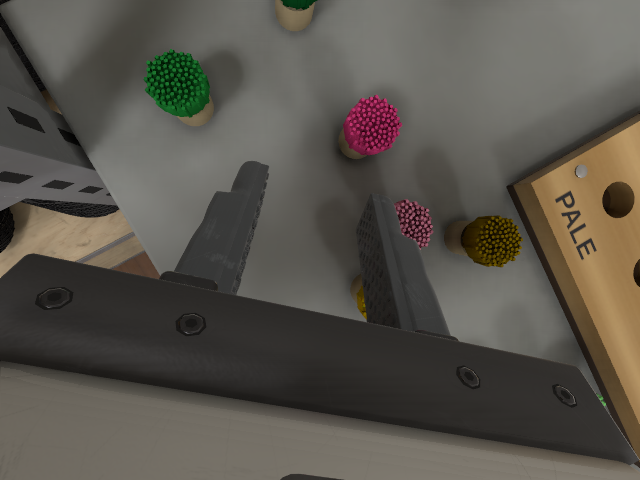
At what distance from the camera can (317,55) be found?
0.214m

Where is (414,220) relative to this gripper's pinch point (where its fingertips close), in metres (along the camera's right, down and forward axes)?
(0.052, 0.007, 0.034)

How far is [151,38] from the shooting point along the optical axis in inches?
7.94

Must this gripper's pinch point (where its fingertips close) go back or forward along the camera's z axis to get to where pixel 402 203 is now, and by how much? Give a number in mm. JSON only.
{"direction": "forward", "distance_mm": 31}

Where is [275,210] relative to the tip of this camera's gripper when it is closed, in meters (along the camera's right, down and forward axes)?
(-0.025, -0.001, 0.065)

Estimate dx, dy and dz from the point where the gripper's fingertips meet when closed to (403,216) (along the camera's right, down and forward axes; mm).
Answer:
(46, 5, 33)

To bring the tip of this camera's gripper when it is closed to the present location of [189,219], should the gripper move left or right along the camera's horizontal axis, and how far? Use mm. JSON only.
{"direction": "left", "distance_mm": 75}

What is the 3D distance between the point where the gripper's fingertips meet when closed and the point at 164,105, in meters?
0.084

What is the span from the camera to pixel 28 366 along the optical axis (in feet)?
0.153

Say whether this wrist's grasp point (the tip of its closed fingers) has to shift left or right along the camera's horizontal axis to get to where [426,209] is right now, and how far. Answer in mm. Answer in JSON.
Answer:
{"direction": "right", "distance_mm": 57}

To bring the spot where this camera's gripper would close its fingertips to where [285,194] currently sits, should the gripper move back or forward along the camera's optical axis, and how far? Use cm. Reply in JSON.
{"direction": "forward", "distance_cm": 6.5}

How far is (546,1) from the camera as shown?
231 mm

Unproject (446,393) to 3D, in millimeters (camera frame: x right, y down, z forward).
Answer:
(22, 27, 61)

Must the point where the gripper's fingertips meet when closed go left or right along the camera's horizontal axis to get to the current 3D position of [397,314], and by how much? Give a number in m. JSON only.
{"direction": "right", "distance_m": 0.023}

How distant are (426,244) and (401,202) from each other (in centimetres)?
2.6

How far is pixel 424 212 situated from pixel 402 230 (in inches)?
0.63

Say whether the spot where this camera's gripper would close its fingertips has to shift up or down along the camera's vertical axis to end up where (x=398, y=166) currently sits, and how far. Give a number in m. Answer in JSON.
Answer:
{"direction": "up", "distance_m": 0.029}

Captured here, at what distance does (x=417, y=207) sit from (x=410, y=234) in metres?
0.014

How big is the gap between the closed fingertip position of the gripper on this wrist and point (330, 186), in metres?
0.071

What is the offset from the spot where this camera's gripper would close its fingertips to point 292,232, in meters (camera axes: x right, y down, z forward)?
(-0.015, 0.013, 0.067)
